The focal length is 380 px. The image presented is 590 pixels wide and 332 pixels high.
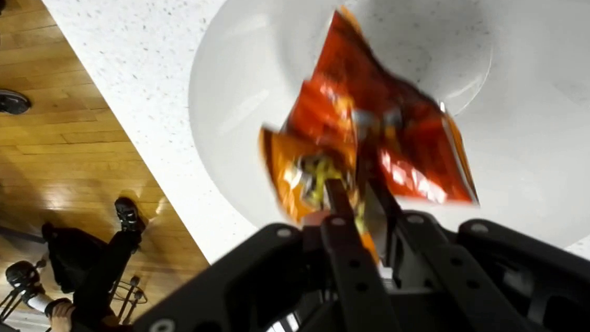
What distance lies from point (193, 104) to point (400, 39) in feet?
0.50

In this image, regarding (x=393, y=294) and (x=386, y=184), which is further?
(x=386, y=184)

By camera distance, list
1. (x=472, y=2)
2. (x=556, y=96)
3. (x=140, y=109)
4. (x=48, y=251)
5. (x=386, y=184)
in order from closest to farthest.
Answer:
(x=386, y=184) → (x=472, y=2) → (x=556, y=96) → (x=140, y=109) → (x=48, y=251)

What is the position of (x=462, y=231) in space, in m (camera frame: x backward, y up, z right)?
(-0.123, -0.021, 0.053)

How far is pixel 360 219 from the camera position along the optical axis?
6.51 inches

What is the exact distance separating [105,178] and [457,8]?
79.05 inches

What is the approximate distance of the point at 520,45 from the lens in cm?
20.9

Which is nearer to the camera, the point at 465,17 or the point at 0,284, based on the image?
the point at 465,17

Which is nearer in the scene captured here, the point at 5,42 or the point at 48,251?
the point at 5,42

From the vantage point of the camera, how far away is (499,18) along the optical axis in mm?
203

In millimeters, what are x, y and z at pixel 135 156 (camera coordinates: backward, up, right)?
(-1753, 42, -738)

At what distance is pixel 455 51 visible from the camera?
21.9 cm

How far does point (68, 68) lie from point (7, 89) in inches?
14.42

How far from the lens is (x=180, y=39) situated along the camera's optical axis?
0.824 ft

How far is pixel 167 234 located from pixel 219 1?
6.916 ft

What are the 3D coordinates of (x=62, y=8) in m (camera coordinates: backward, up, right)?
(-0.252, 0.105, -0.155)

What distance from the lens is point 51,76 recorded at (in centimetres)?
151.5

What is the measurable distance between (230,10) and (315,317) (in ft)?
0.65

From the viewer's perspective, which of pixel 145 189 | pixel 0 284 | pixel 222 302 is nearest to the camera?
pixel 222 302

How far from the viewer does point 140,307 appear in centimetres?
270.8

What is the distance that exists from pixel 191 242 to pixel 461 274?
7.261ft

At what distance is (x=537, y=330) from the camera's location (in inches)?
3.10

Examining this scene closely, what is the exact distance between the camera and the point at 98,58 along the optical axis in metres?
0.27
